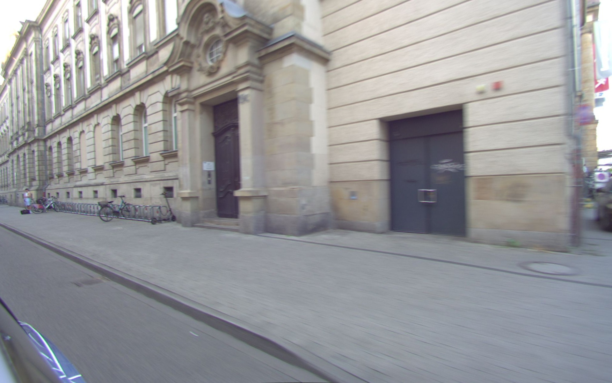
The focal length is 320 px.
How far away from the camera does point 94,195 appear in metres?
21.3

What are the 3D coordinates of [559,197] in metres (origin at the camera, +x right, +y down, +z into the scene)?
(4.95, 0.14, 6.09)

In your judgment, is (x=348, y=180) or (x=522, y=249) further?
(x=348, y=180)

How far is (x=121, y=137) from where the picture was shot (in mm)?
18243

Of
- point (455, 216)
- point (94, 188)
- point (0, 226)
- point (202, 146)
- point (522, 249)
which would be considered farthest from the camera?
point (94, 188)

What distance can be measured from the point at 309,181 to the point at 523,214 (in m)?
5.03

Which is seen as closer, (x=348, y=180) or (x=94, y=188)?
(x=348, y=180)

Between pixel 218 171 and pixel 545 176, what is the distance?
9532 millimetres

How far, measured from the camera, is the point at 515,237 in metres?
6.54

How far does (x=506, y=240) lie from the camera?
666cm

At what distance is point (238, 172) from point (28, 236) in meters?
8.00

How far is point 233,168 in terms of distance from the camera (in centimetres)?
1086

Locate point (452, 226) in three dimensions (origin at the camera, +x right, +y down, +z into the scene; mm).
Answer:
(3792, 864, 7960)

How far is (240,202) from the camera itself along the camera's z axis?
35.6ft

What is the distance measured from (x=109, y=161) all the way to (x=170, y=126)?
7256 millimetres

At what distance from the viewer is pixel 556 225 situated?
6.11m

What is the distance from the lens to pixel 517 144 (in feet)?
21.4

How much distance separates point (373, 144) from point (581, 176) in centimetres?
443

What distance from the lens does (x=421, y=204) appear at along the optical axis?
8512mm

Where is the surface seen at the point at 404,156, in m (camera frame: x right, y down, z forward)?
(2.86, -0.90, 8.76)

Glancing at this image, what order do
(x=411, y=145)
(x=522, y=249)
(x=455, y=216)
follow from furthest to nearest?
(x=411, y=145) > (x=455, y=216) > (x=522, y=249)

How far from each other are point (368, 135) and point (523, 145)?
3554 millimetres

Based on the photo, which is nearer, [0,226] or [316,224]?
[316,224]
